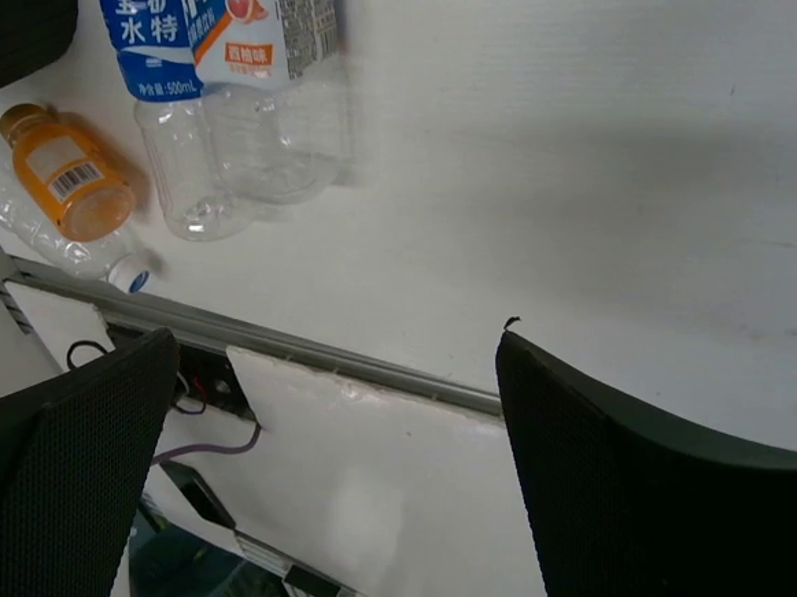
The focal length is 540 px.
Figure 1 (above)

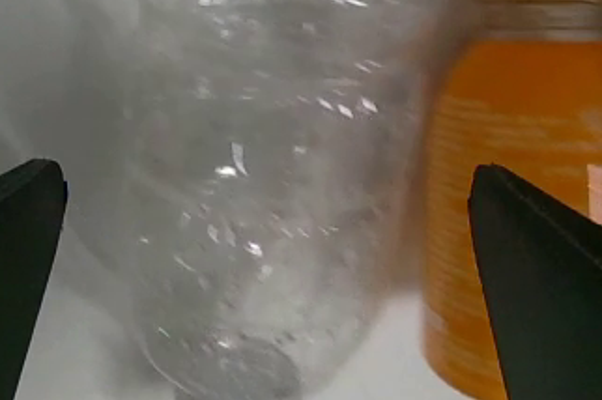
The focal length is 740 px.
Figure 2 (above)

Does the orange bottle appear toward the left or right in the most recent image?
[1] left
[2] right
[2]
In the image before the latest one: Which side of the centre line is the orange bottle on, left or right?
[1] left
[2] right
[1]
